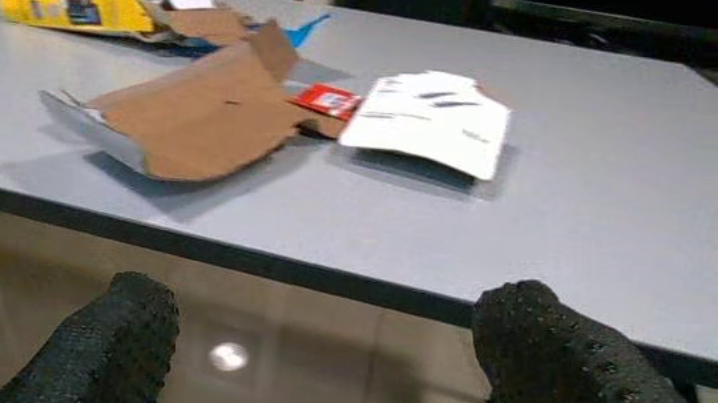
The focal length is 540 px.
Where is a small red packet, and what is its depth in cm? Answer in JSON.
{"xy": [335, 101], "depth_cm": 45.0}
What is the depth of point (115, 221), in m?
0.280
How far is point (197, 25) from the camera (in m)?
0.506
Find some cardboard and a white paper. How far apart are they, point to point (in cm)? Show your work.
Cardboard: at (193, 124), depth ≈ 38.3 cm
White paper: at (432, 115), depth ≈ 38.0 cm
Gap across the image ≈ 17.1 cm
Depth gap = 38.3 − 38.0 = 0.3 cm
Distance = √(gap across the image² + depth gap²) = √(17.1² + 0.3²) = 17.1 cm
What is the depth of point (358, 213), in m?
0.310
